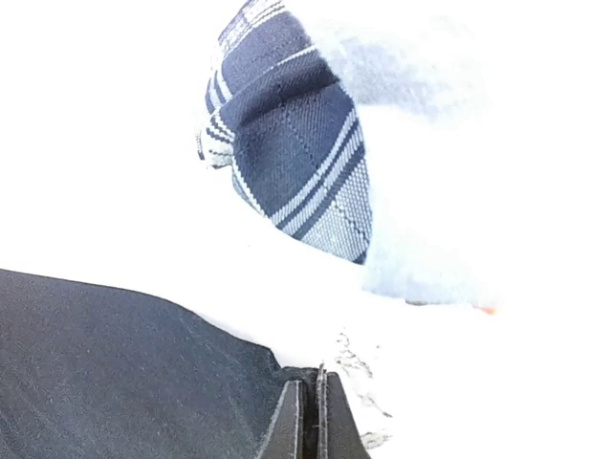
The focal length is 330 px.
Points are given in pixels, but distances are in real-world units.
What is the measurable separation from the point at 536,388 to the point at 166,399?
221 millimetres

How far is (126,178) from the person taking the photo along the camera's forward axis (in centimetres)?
21.2

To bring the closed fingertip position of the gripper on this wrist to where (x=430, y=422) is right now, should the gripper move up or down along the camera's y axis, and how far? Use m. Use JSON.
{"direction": "down", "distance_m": 0.054}

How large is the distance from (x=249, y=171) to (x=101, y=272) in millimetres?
167

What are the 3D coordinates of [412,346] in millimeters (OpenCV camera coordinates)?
(60, 63, 158)

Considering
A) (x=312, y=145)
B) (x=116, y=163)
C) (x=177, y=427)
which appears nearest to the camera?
(x=312, y=145)

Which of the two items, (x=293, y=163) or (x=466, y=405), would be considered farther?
(x=466, y=405)

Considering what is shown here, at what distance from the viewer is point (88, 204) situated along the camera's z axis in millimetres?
216

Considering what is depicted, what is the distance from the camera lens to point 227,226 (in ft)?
0.622

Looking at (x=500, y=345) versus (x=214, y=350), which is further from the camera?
(x=214, y=350)

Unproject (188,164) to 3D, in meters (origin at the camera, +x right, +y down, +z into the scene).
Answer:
(-0.071, -0.040, 0.203)

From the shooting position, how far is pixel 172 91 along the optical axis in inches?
8.63

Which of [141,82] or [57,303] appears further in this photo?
[141,82]

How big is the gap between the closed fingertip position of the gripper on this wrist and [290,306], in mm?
81

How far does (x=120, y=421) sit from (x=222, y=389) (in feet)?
0.273

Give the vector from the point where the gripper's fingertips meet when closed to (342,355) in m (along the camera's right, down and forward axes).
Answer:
(0.022, 0.016, 0.071)

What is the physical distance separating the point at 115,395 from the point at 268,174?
19.1 cm

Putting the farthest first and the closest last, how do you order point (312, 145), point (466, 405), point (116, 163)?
1. point (116, 163)
2. point (466, 405)
3. point (312, 145)

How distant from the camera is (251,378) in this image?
172 millimetres

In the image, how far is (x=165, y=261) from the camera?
19.4cm

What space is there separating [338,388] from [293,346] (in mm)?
85

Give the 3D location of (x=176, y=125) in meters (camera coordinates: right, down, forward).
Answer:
(-0.085, -0.070, 0.211)

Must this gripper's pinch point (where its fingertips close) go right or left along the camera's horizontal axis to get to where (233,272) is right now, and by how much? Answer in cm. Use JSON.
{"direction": "left", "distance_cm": 3.8}

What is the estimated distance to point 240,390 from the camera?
0.564 feet

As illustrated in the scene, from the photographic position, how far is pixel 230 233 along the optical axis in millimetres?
188

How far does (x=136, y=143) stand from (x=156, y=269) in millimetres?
94

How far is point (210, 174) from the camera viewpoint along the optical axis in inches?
7.81
